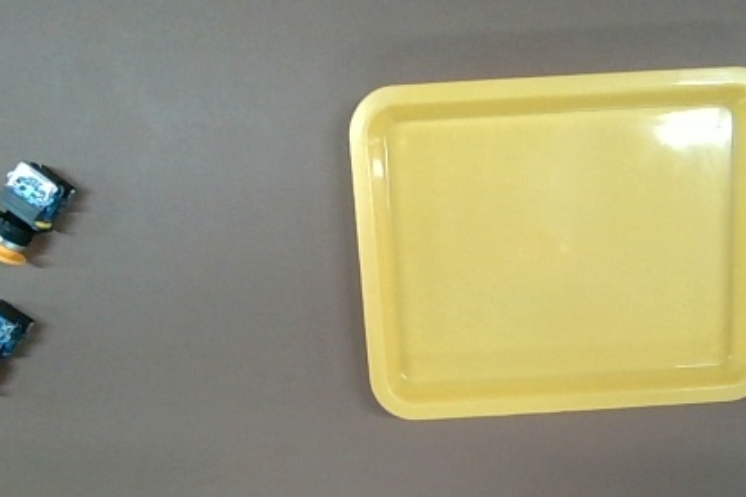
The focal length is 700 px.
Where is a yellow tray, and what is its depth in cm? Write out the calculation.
Position in the image: (568, 234)
Endpoints: (561, 78), (580, 408)
Apparent size = sqrt((580 - 561)^2 + (408 - 78)^2) = 331 px
Actual size: about 26.2 cm
Distance = focal length * actual size / apparent size = 700 * 26.2 / 331 = 55.4 cm
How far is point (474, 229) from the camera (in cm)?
57.6
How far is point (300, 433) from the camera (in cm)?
60.6
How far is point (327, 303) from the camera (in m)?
0.585
